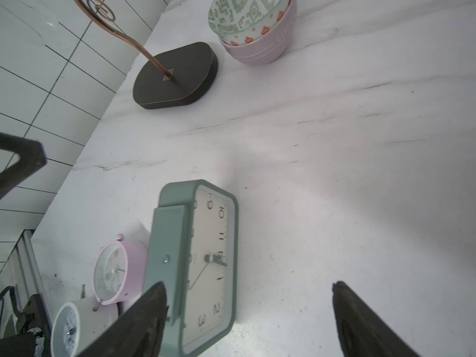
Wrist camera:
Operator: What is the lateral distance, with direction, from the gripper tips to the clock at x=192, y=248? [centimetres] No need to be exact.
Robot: Left: 5 cm.
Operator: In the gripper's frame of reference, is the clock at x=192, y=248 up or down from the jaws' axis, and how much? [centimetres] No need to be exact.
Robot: Down: 5 cm.
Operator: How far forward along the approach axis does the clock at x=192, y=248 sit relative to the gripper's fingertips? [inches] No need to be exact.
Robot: Approx. 3 in.
